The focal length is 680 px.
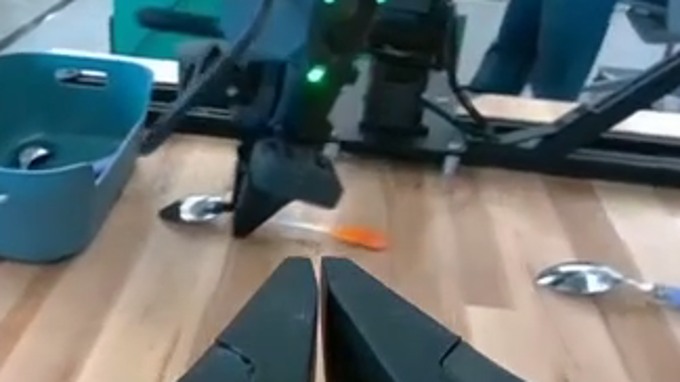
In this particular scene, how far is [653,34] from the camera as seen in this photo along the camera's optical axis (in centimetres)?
288.8

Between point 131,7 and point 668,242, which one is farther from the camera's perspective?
point 131,7

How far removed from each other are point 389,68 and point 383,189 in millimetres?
113

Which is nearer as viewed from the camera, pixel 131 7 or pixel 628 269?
pixel 628 269

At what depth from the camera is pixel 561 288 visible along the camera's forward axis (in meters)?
0.490

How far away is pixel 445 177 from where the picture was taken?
24.11 inches

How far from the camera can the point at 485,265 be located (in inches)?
19.88

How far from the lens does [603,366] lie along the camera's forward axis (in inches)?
16.86

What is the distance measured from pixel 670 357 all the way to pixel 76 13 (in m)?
3.635

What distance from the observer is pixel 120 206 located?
0.514 m

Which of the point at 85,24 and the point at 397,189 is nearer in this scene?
the point at 397,189

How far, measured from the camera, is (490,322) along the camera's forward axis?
17.79 inches

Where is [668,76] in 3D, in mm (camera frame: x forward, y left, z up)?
(594, -269, 95)

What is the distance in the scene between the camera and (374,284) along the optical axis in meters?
0.094

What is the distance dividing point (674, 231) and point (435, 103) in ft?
0.715

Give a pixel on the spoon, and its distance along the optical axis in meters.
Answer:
(204, 213), 0.520 meters

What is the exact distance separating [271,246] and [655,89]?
0.353 meters

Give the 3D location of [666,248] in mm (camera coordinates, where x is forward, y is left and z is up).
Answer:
(553, -247, -44)
